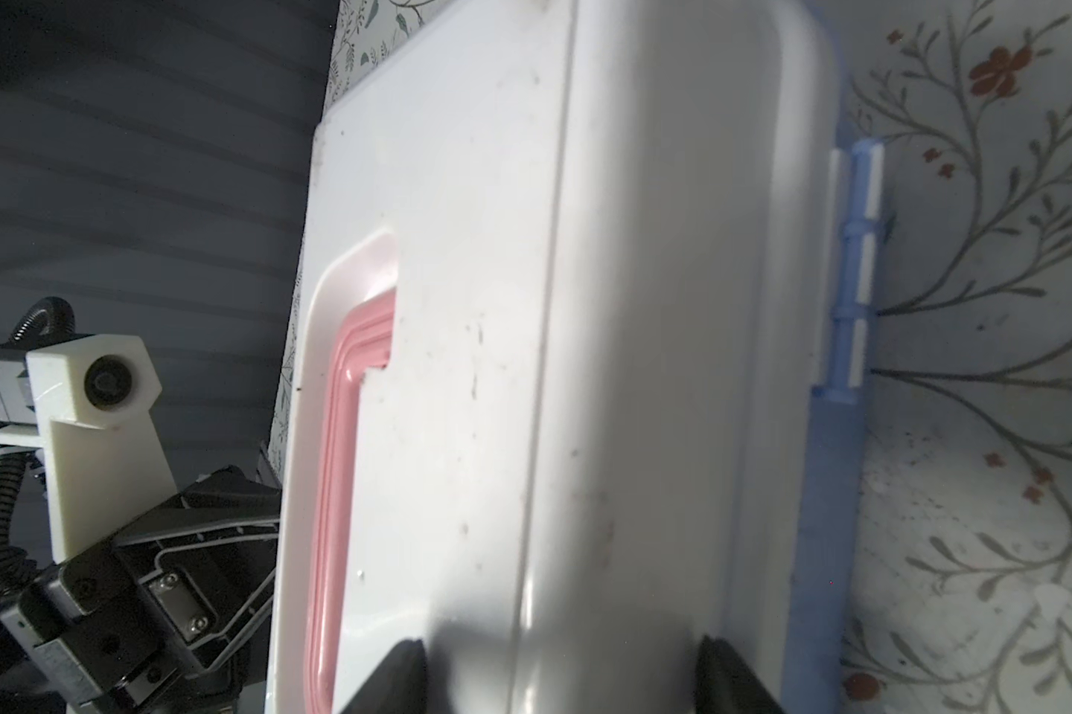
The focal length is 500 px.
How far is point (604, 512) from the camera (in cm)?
7.6
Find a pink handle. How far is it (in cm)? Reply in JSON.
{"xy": [363, 339], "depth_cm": 13.2}
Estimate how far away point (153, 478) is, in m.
0.23
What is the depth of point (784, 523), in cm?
10.1
